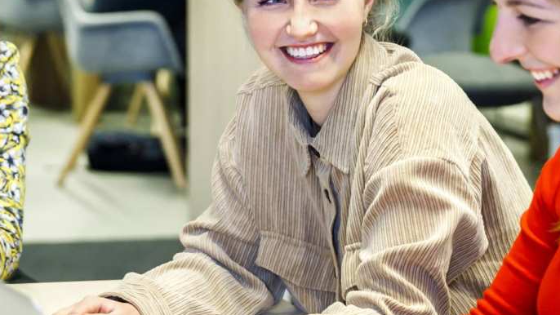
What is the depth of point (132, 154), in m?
5.93
